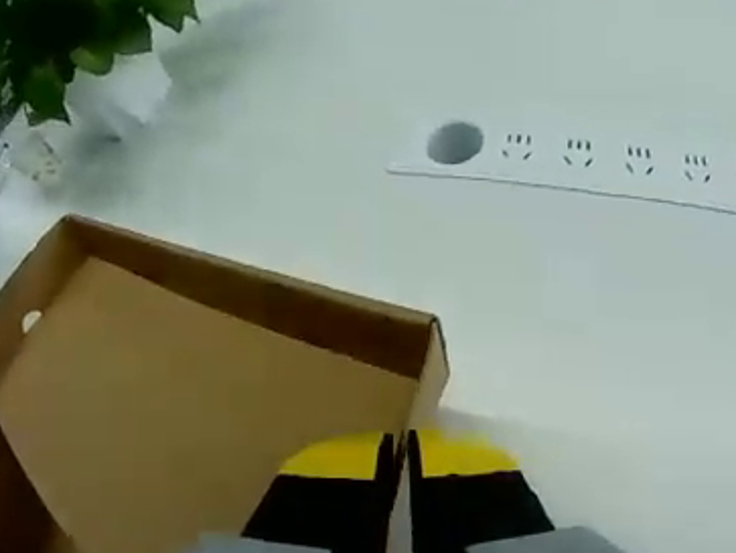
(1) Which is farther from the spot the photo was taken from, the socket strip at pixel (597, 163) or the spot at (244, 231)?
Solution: the spot at (244, 231)
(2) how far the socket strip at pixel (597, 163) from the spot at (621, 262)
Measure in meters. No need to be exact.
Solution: ~0.07 m
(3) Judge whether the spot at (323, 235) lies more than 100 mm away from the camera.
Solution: yep
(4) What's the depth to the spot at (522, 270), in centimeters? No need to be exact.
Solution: ~23 cm
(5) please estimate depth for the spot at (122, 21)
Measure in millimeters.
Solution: ~354 mm
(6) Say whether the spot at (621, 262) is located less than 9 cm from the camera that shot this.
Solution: nope
